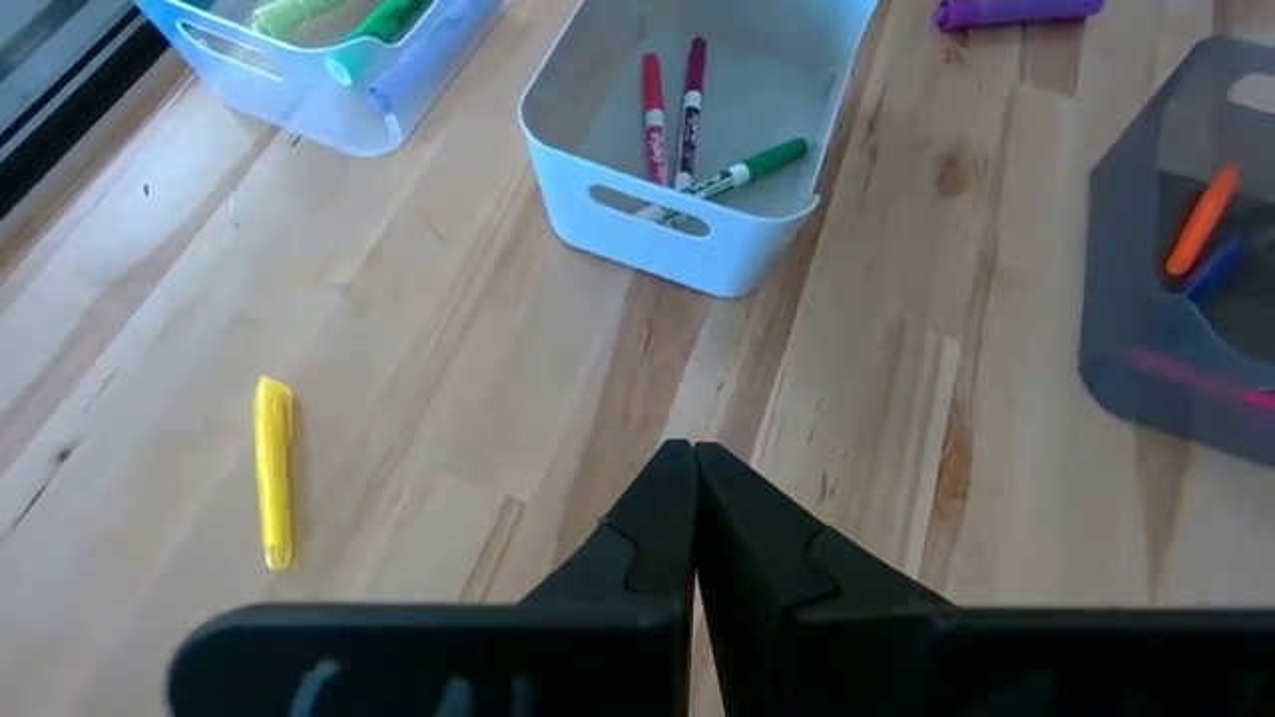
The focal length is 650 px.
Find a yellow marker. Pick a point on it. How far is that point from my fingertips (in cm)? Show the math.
Where the fingertips would meet: pixel (702, 477), depth ≈ 11.0 cm
Yellow marker: pixel (271, 473), depth ≈ 28.4 cm
Ahead = object depth - fingertip depth = 28.4 - 11.0 = 17.4 cm
Right of the fingertips ≈ -17.4 cm
Down from the fingertips ≈ 2.9 cm
Straight-line distance = √(ahead² + right² + down²) = √(17.4² + (-17.4)² + 2.9²) = 24.8 cm
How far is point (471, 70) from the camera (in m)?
0.395
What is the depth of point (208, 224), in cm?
34.0
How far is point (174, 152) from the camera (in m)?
0.357
